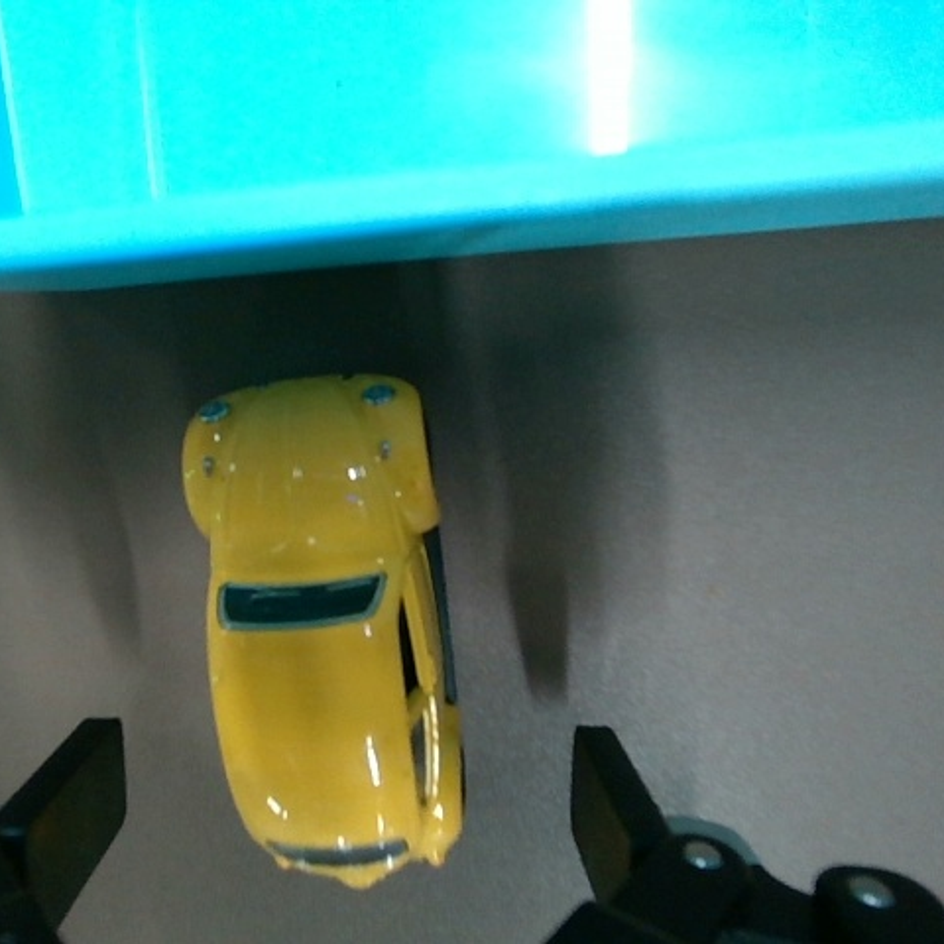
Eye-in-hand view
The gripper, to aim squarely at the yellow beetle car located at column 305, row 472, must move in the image up.
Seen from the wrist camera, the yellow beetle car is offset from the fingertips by 0.6 centimetres left.
